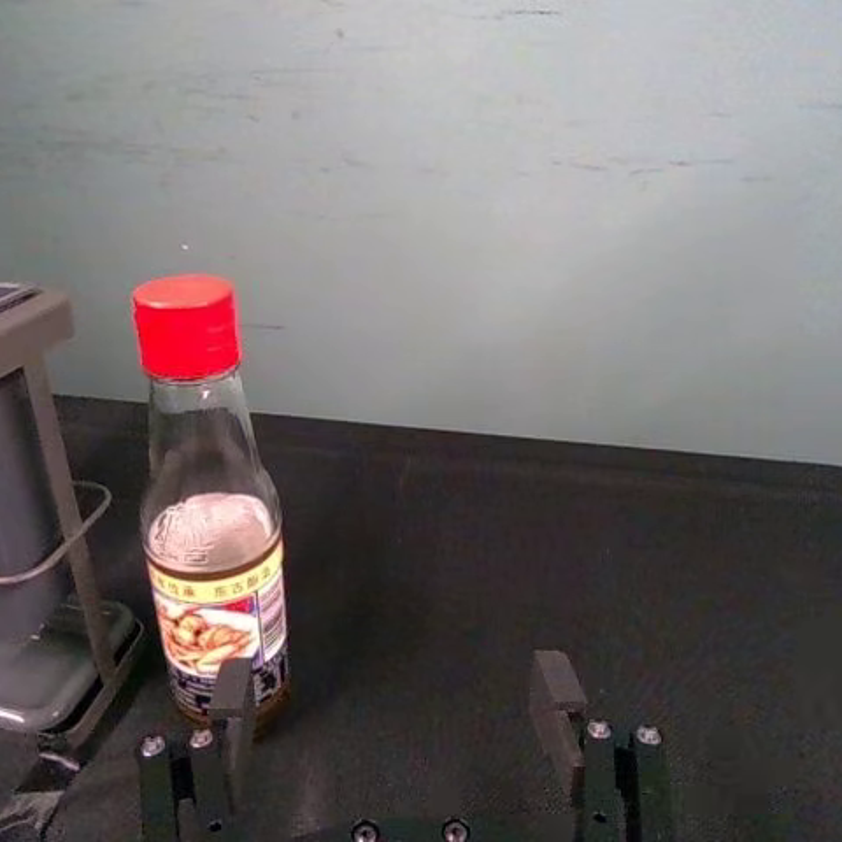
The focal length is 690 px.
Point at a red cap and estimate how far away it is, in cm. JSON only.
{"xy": [185, 314], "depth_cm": 19.6}
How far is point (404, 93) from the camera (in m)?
0.664
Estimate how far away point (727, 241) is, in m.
0.675
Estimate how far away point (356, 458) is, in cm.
44.9
